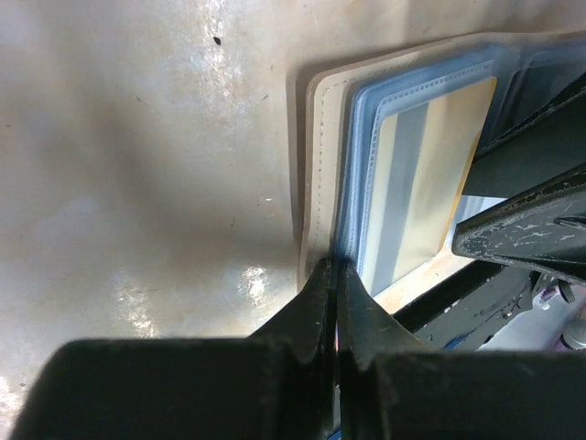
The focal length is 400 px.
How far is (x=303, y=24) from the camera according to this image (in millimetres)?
94

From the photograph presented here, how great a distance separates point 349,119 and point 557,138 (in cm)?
8.5

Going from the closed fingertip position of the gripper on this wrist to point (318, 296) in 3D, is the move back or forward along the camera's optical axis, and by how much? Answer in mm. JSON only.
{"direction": "back", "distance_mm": 45}

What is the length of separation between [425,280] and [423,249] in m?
0.057

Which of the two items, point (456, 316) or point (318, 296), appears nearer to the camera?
point (318, 296)

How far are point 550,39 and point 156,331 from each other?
168mm

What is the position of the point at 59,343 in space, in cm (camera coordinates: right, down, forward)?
(-5.9, 3.2, 10.8)

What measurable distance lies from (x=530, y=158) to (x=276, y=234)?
0.102 metres

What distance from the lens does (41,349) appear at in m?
0.106

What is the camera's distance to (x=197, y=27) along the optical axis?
0.269 feet

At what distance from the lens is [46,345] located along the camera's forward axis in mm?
106

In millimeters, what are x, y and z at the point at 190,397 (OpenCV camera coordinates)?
(-8, 14, 31)

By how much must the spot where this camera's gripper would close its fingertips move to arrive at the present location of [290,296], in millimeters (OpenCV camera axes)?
(-17, 10, 4)

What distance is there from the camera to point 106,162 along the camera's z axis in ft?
0.289

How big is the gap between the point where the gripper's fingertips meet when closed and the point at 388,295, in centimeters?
6.4

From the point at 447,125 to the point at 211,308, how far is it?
9.9 centimetres

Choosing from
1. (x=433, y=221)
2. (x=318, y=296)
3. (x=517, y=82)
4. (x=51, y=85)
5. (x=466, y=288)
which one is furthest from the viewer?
(x=466, y=288)

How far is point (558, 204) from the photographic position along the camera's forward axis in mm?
109

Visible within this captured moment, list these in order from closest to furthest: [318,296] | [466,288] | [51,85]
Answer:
[51,85], [318,296], [466,288]

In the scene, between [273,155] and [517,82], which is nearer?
[273,155]

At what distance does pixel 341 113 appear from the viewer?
107mm

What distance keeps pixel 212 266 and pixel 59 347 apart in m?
0.043

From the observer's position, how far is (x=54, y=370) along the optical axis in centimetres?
3.4

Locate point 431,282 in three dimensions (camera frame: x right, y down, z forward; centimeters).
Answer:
(8.2, 3.7, 22.6)

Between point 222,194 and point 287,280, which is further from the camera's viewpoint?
point 287,280

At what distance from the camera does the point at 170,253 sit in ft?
0.364

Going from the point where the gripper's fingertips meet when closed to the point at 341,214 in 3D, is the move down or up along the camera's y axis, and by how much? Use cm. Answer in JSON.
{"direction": "up", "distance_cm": 2.1}
